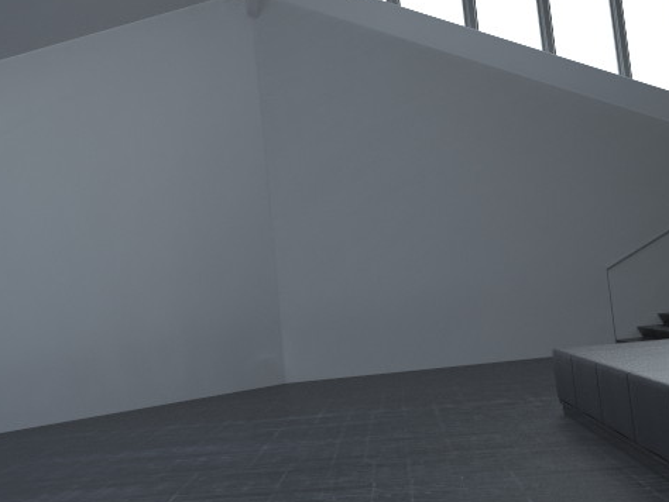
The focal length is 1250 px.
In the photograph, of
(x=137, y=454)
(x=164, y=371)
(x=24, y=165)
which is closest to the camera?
(x=137, y=454)

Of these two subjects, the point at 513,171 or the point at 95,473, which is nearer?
the point at 95,473

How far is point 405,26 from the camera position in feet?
64.3

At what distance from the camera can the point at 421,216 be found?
19.5m

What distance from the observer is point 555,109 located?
20.1m

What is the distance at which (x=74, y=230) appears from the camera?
15.5 meters

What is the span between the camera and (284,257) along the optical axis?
1894cm

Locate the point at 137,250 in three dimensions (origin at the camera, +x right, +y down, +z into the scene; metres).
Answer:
(-2.60, -0.01, 16.42)

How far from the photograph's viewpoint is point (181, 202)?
17.2 meters

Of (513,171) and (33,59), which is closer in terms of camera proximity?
(33,59)

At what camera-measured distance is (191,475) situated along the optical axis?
919 cm

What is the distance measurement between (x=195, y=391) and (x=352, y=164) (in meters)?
4.44

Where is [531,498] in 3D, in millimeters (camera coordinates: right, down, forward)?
(1066, 1344, 7112)

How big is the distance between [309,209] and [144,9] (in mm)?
4100

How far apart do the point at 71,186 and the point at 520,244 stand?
24.8 ft

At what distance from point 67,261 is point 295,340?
4633mm

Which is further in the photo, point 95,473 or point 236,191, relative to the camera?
point 236,191

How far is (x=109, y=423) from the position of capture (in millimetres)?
14274

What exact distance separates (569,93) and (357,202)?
393cm

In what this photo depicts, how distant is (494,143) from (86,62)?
692 centimetres

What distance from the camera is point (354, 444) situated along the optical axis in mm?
10289

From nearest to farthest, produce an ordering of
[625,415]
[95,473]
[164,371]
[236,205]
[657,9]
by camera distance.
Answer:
1. [625,415]
2. [95,473]
3. [164,371]
4. [236,205]
5. [657,9]

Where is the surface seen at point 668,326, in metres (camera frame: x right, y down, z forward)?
(4.94, 1.09, 19.27)
